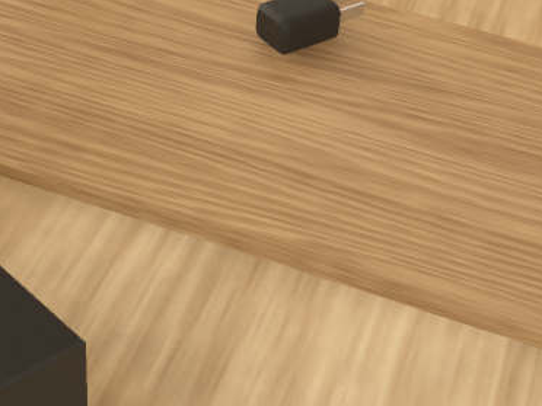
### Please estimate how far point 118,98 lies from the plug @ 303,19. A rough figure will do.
Roughly 9 centimeters in a straight line.

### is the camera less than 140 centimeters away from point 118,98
yes

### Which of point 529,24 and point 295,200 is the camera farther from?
Farther: point 529,24

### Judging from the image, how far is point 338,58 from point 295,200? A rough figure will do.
approx 11 centimeters

